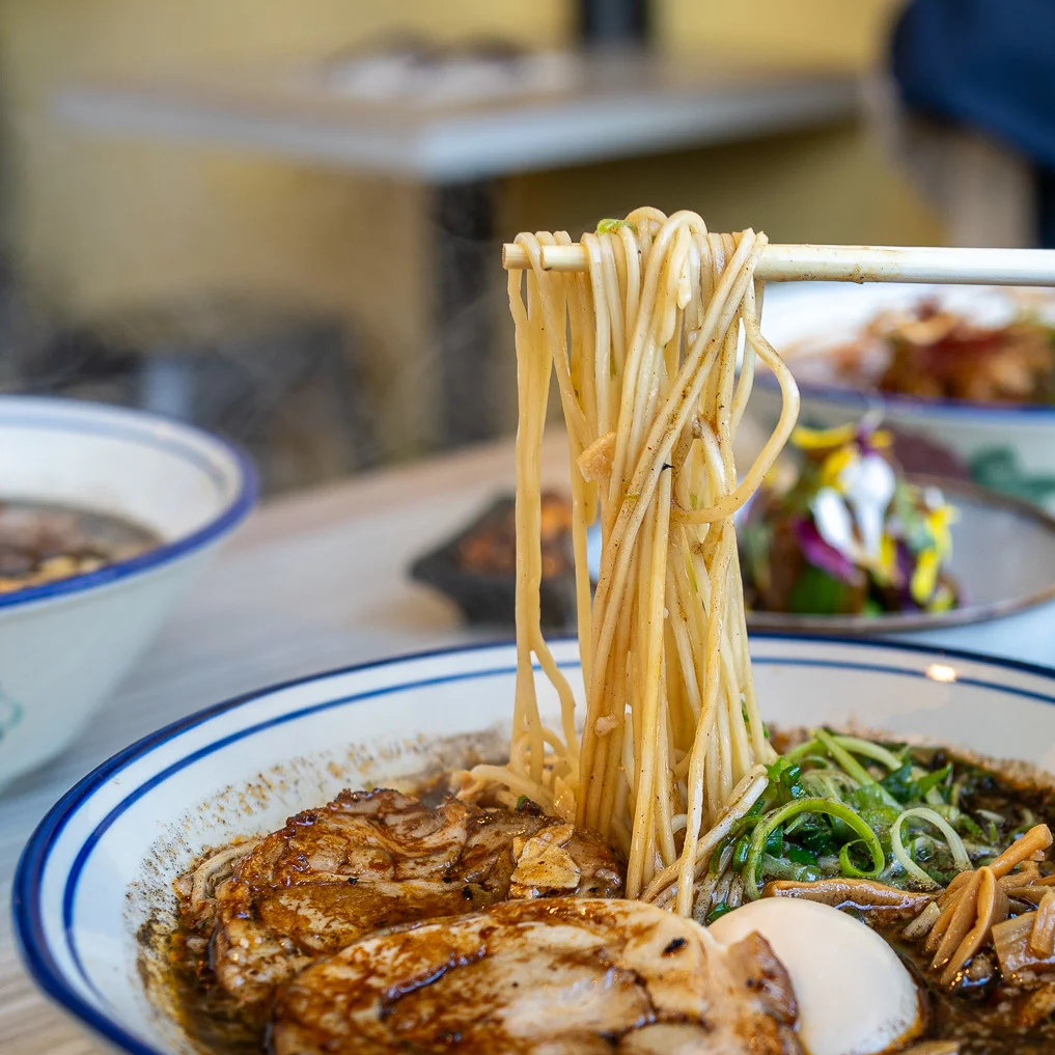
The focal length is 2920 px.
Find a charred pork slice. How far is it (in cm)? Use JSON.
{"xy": [546, 1034], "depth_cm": 46.4}
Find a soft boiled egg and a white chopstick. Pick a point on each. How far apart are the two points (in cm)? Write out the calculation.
Soft boiled egg: pixel (833, 976), depth ≈ 49.4 cm
White chopstick: pixel (973, 269), depth ≈ 52.2 cm
Gap in the image plane ≈ 12.6 cm
Depth gap = 52.2 − 49.4 = 2.8 cm
Total distance = √(gap in the image plane² + depth gap²) = √(12.6² + 2.8²) = 12.9 cm
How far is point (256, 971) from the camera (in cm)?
49.9
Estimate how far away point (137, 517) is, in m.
0.755
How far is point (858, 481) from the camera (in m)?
0.718
